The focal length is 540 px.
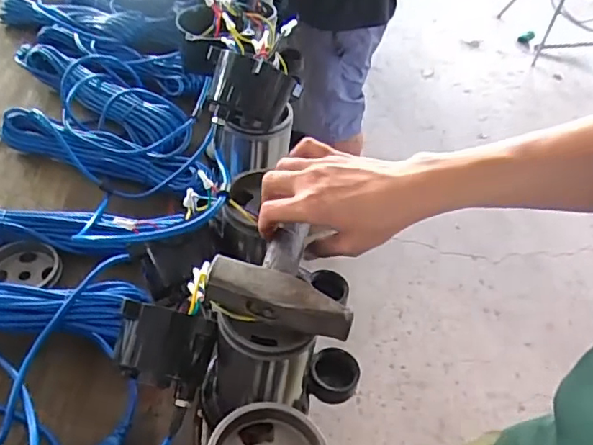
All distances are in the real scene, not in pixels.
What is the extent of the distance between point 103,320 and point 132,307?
0.134m

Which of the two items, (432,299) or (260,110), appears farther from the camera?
(432,299)

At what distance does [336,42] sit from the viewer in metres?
1.442

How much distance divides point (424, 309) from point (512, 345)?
0.918 ft

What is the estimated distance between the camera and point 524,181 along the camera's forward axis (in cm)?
44.2

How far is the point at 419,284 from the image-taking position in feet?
6.234

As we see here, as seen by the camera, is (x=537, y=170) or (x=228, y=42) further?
(x=228, y=42)

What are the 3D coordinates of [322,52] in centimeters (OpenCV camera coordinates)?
(6.8, -44.7, 141.9)

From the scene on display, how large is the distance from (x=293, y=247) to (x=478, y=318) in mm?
1467

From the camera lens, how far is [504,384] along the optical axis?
5.195 ft

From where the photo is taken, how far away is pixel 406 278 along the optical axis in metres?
1.903

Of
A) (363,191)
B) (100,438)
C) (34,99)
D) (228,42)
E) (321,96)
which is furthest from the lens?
(321,96)

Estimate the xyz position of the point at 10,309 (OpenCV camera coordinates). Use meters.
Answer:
(-0.318, 0.097, 0.581)

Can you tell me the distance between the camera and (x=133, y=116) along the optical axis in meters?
0.892

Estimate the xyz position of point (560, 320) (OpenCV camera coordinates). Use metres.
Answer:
(0.878, 0.324, 1.847)

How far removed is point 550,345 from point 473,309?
242mm

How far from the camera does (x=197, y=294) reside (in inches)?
18.92

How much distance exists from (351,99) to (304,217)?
123.3cm

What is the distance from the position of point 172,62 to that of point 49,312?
56.9cm

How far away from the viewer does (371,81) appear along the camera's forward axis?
2.834 meters

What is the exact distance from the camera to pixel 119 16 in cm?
108.1

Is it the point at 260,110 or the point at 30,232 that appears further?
the point at 30,232

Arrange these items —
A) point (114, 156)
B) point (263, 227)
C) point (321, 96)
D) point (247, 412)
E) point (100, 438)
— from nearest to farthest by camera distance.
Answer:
point (247, 412) → point (263, 227) → point (100, 438) → point (114, 156) → point (321, 96)
